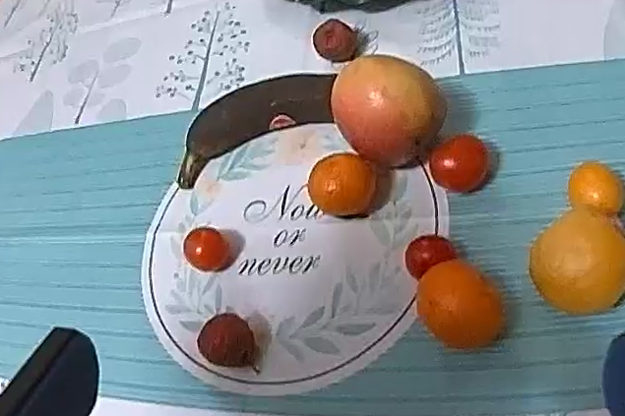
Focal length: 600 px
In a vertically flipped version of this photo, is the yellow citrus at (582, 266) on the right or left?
right
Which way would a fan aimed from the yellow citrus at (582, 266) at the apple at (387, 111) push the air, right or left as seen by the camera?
left
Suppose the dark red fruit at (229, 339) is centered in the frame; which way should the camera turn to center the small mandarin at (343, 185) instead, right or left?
right
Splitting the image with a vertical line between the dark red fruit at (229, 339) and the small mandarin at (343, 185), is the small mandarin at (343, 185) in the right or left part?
right
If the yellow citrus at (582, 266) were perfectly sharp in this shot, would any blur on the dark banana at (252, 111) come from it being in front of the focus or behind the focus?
behind the focus
